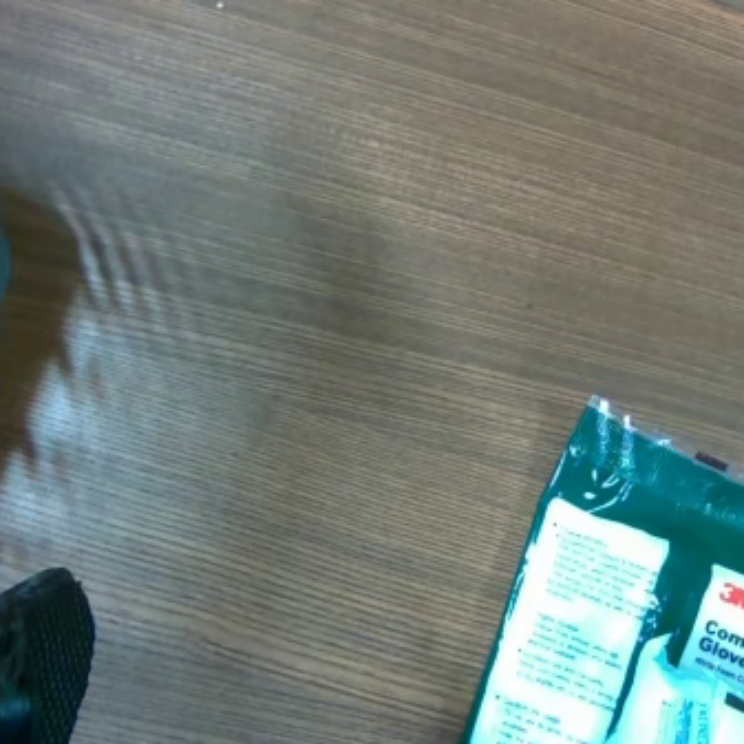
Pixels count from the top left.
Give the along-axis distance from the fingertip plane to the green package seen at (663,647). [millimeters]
Approximately 131 mm.
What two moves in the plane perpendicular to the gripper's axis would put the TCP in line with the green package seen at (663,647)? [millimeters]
78 mm to the right, 155 mm down.
